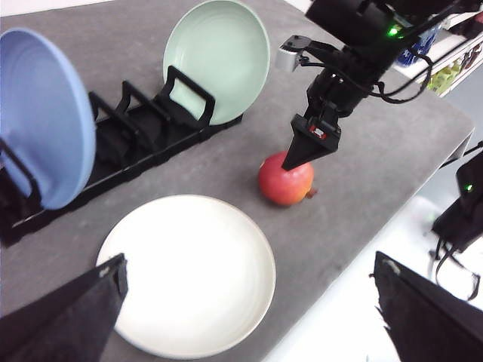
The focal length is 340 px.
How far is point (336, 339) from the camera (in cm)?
41.3
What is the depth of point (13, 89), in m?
0.429
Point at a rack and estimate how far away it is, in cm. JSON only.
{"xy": [138, 137], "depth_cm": 45.9}
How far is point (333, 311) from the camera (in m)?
0.435
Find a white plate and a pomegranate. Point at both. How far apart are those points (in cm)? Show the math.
White plate: at (200, 256), depth ≈ 43.7 cm
Pomegranate: at (285, 188), depth ≈ 48.7 cm
Offset across the image ≈ 14.3 cm
Depth offset = 48.7 − 43.7 = 5.0 cm
Total distance = √(offset across the image² + depth offset²) = √(14.3² + 5.0²) = 15.1 cm
